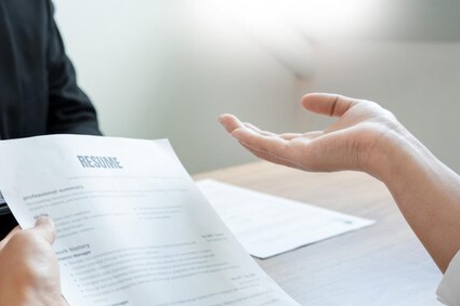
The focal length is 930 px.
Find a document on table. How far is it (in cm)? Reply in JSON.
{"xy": [275, 218], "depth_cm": 101.6}
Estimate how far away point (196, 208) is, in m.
0.834
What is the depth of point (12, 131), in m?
1.239
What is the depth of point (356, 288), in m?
0.827
